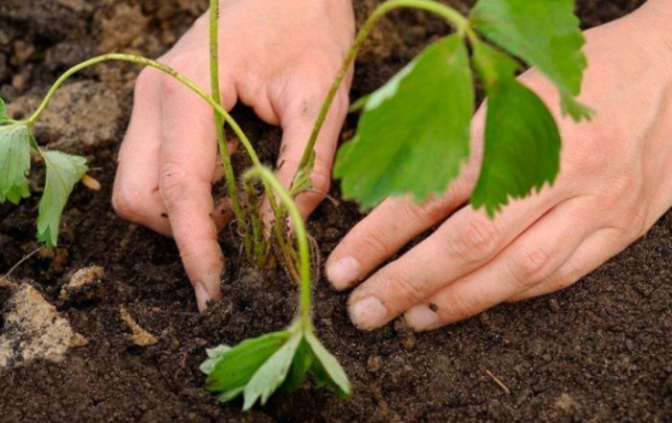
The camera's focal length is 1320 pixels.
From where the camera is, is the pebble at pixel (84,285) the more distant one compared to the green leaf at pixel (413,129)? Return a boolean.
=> True
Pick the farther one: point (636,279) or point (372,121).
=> Point (636,279).
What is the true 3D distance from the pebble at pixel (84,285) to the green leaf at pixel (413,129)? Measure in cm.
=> 16.3 cm.
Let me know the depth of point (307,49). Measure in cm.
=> 54.0 cm.
